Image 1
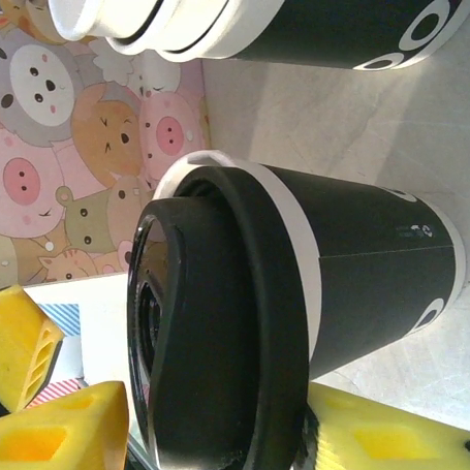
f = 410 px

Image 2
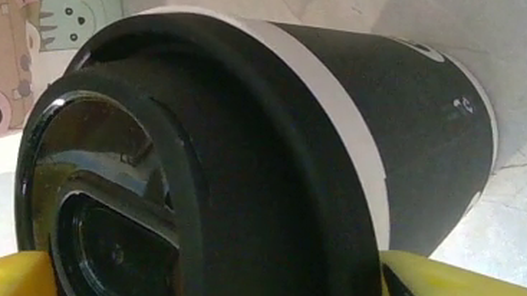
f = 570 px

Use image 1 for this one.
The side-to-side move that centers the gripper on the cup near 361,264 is 46 mm to the right.
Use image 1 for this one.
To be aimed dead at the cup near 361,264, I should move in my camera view up.
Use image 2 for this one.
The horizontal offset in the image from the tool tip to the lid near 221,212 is 2 mm to the right.
